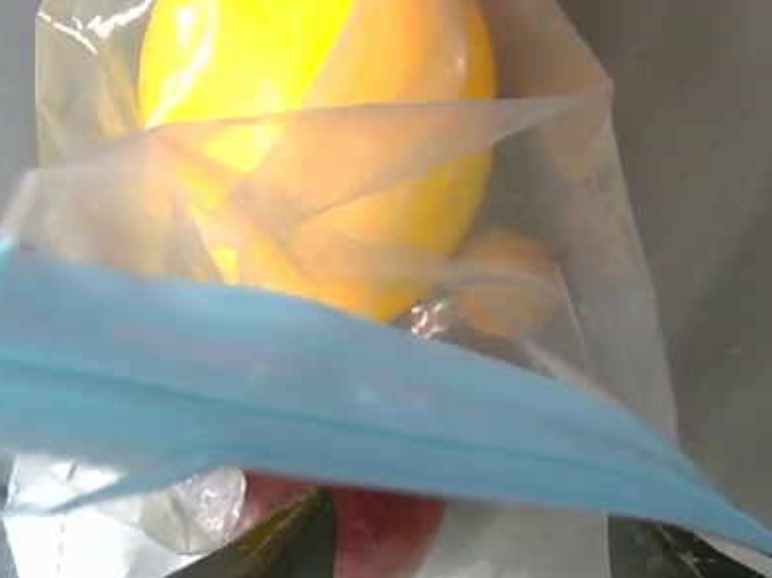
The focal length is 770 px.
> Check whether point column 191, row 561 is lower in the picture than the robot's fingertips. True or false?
True
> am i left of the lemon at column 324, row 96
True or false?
False
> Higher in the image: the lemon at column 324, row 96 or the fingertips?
The lemon at column 324, row 96
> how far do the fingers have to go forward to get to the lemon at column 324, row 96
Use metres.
0.050 metres
